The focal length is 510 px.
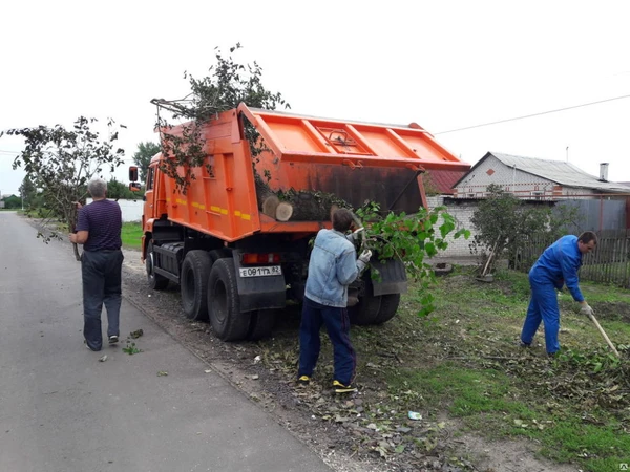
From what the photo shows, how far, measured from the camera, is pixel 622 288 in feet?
36.5

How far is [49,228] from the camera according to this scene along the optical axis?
373 inches

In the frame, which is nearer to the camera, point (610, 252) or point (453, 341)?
point (453, 341)

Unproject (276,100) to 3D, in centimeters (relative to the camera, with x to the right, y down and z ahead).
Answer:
(-55, -195, 729)

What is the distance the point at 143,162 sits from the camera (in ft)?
169

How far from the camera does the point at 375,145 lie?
238 inches

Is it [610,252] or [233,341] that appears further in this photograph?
[610,252]

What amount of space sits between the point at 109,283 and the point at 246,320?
5.77ft

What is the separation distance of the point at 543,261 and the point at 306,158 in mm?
3276

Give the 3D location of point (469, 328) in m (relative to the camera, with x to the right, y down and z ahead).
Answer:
(2.20, 1.32, 7.23)

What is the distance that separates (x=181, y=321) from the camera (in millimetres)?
7566

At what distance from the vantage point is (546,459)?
3615 mm

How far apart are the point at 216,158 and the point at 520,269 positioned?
863cm

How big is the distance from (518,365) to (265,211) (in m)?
3.22

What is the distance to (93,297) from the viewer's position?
6059 mm

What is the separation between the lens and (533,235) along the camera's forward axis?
11.4 meters

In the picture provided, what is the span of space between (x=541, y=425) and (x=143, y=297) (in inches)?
285

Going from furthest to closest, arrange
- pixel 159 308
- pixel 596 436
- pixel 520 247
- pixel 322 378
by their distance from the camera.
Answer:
1. pixel 520 247
2. pixel 159 308
3. pixel 322 378
4. pixel 596 436

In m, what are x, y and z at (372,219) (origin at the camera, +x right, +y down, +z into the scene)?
(0.65, -0.18, 5.75)

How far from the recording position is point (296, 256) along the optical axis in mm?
6258

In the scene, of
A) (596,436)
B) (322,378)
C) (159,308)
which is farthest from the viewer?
(159,308)

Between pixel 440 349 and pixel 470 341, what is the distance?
62cm
